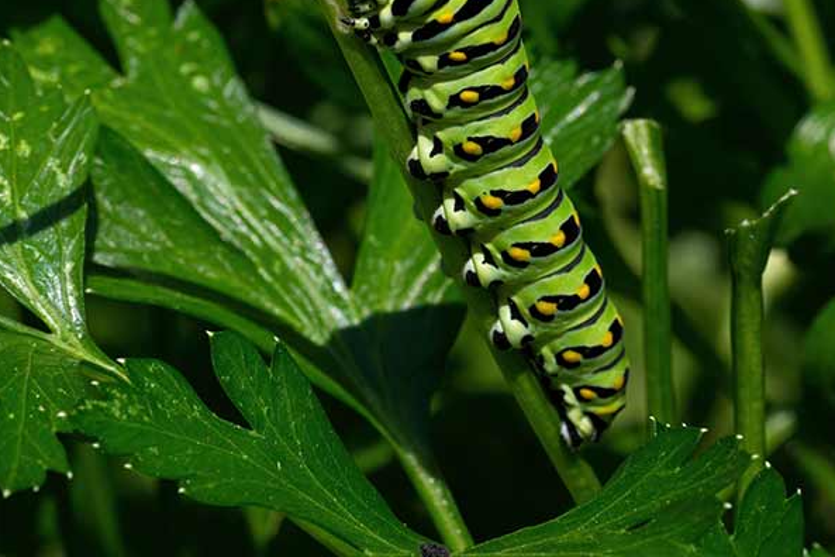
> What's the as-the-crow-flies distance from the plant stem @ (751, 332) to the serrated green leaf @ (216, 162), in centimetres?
5.0
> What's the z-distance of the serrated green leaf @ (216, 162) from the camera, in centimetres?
18.2
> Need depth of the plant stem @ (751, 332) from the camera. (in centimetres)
15.8
